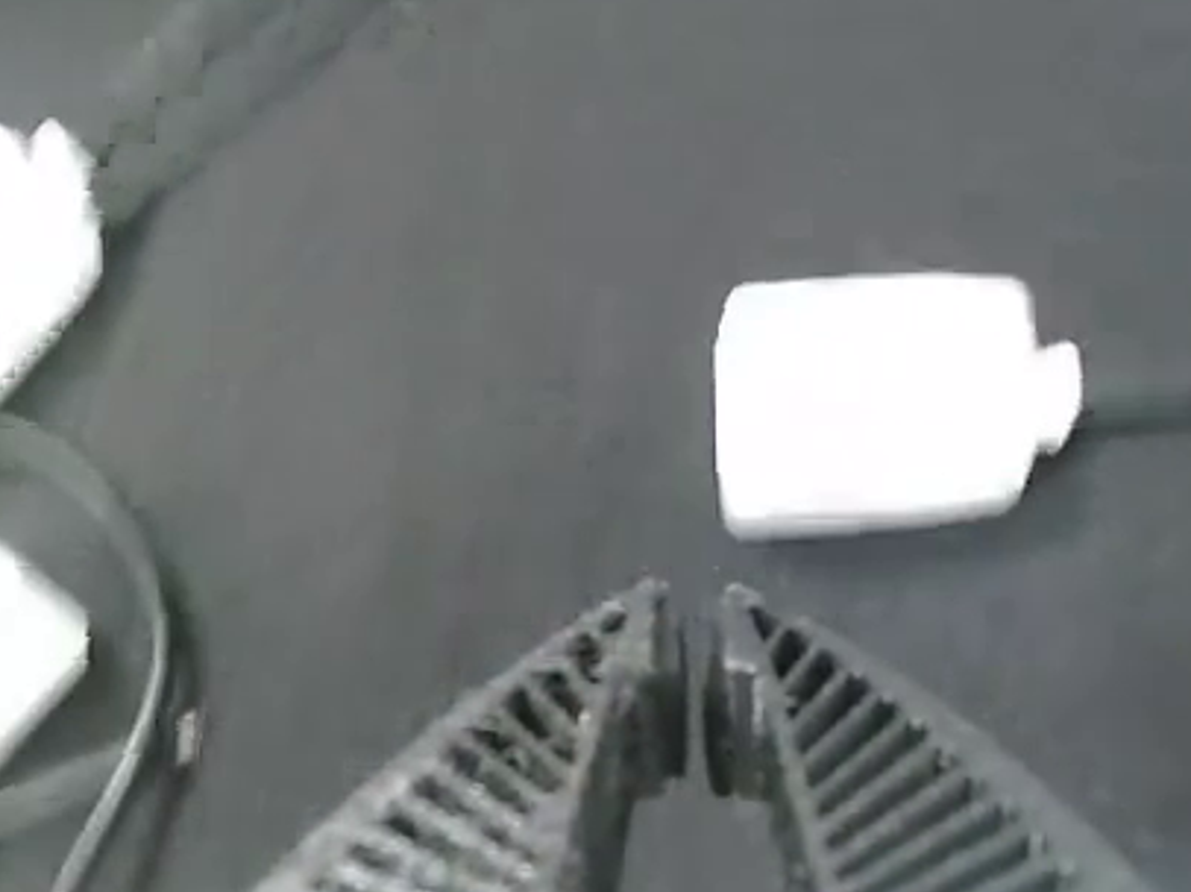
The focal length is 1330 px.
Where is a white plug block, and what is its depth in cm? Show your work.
Location: (881, 400)
Opposite edges: (716, 413), (1079, 391)
Apparent size = √((1079 - 716)² + (413 - 391)²) = 364 px
Actual size ≈ 5.6 cm
Distance = focal length · actual size / apparent size = 1330 · 5.6 / 364 = 20.5 cm
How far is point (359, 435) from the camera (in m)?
0.243
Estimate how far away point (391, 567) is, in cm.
22.8
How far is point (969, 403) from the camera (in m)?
0.200
